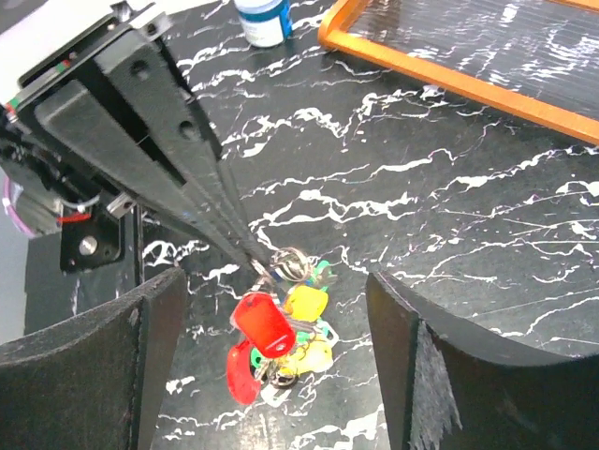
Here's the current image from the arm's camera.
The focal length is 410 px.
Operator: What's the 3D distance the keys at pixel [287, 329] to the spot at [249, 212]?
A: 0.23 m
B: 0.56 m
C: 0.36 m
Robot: A
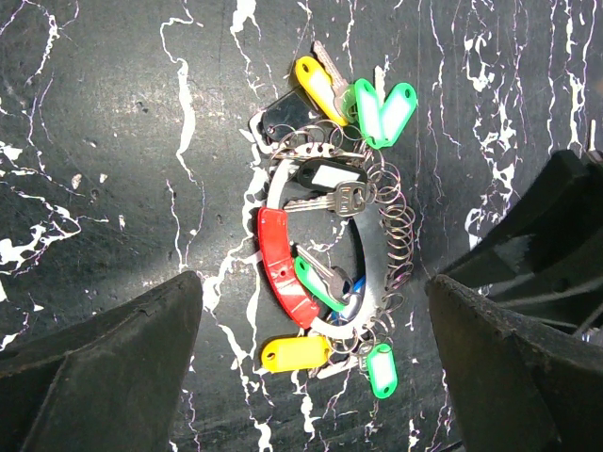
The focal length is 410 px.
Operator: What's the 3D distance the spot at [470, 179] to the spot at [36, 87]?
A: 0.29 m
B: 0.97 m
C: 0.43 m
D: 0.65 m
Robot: A
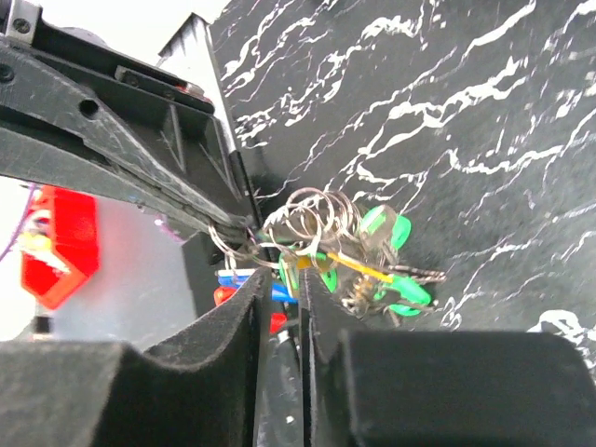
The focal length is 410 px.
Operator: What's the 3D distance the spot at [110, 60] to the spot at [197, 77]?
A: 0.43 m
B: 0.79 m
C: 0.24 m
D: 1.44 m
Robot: A
